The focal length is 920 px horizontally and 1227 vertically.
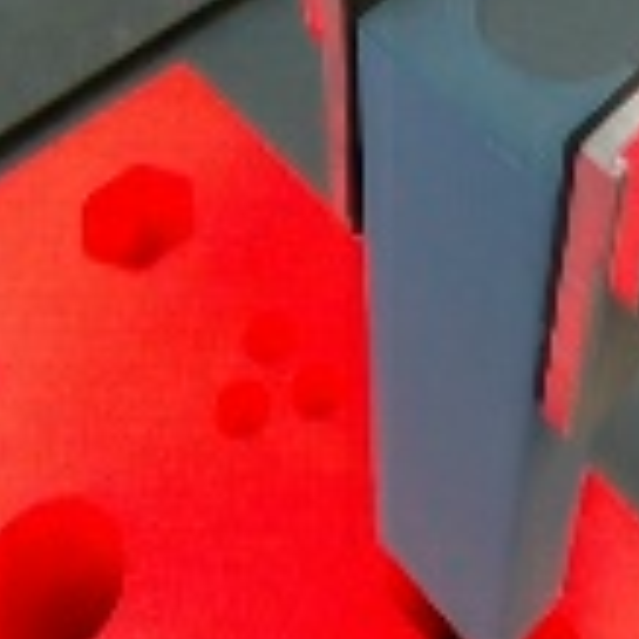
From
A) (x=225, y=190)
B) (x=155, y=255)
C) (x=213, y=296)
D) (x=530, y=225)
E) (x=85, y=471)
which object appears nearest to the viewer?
(x=530, y=225)

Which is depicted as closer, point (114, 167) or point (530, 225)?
point (530, 225)

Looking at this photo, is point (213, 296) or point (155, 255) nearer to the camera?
point (213, 296)

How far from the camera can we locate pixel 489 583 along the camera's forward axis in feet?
0.535

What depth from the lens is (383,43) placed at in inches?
5.05

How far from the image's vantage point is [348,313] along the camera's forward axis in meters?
0.260

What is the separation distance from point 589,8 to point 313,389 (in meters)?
0.238

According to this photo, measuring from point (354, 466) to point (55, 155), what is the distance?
13.3 cm

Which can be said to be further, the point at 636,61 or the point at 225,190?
the point at 636,61

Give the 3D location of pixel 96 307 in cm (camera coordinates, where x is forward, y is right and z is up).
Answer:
(26.6, -6.1, 0.2)

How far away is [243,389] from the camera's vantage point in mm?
250

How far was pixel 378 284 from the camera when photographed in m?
0.152

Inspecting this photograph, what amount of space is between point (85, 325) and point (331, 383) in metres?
0.070

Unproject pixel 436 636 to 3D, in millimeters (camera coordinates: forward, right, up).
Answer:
(228, 30, -60)

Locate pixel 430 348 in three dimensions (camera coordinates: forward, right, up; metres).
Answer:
(0.147, 0.018, -0.004)

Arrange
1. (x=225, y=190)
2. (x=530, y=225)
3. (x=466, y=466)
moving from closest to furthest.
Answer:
(x=530, y=225), (x=466, y=466), (x=225, y=190)

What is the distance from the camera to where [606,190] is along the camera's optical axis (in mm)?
107

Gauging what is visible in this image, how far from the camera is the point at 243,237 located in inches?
10.95

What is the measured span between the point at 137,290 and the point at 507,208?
16.7 cm

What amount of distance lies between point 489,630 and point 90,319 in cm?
14.0

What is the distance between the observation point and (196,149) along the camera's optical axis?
0.302 meters

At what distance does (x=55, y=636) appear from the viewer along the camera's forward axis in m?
0.250

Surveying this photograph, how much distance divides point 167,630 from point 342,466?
5.2 cm
